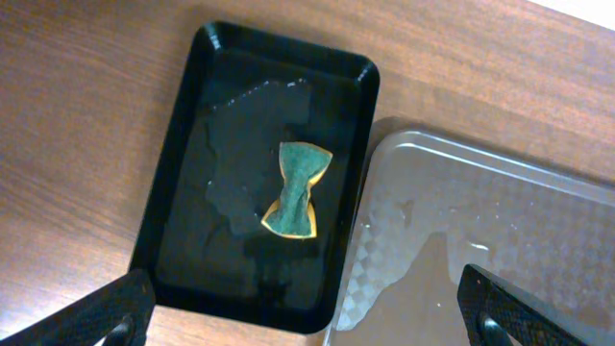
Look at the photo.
**For a straight-on approach to the black tray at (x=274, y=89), what lateral and vertical repositioning does the gripper need first?**
The offset is 1.5 inches to the left and 0.2 inches up.

**Relative to the TCP, is the sponge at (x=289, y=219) off to the right? (yes/no)**
no

**Forward distance along the tool axis, fingertips to the black tray?**
It's 11.0 inches.

**Tell me the along-axis distance from the gripper's tips to the sponge.**
7.1 inches.

